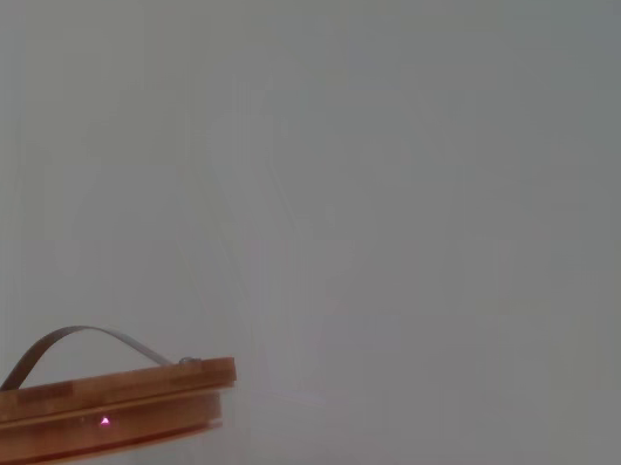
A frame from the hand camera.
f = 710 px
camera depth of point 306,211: 41.3 centimeters
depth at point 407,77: 41.2 centimeters
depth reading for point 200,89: 43.4 centimeters
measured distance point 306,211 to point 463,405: 13.9 centimeters
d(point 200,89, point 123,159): 6.3 centimeters
